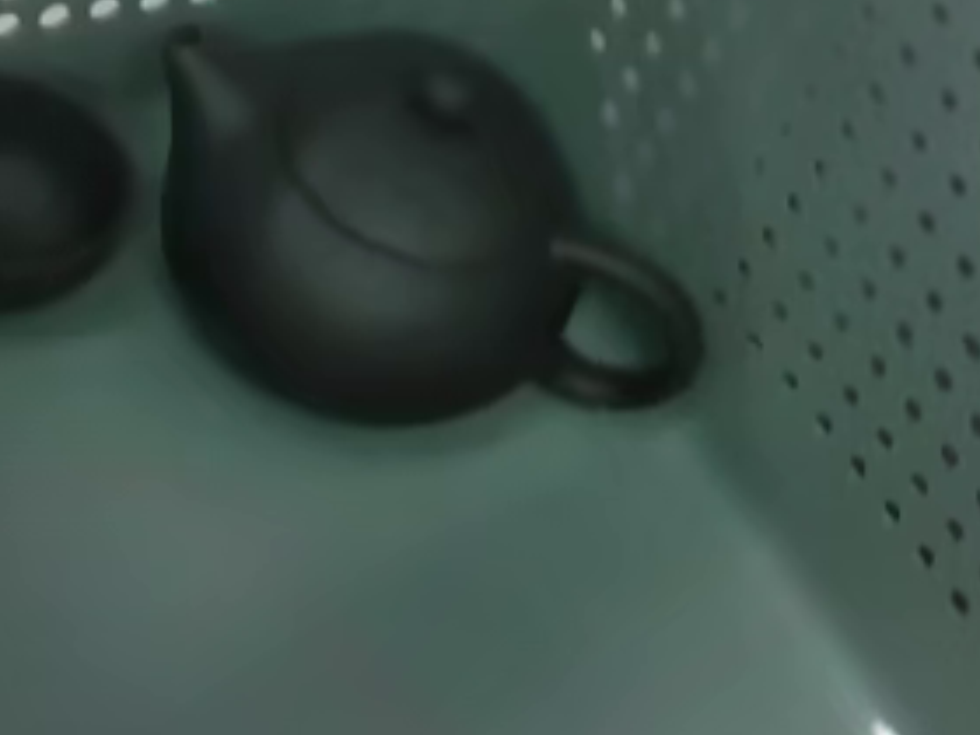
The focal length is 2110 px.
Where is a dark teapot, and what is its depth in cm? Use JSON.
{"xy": [379, 243], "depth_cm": 37.5}
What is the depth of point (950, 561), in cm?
37.8
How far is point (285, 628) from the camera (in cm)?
37.9
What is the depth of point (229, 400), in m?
0.401
